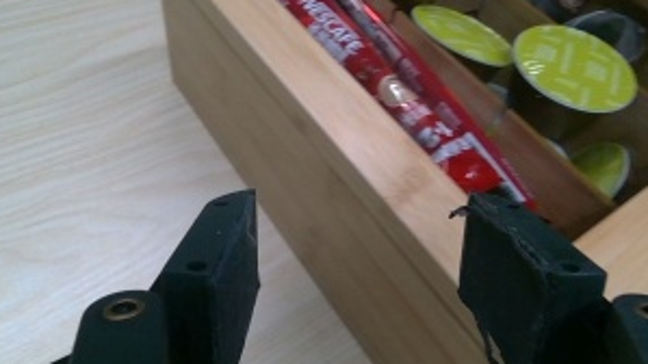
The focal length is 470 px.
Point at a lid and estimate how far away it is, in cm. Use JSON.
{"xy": [573, 68], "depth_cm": 19.7}
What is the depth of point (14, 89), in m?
0.254
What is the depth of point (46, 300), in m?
0.193
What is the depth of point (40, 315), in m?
0.190
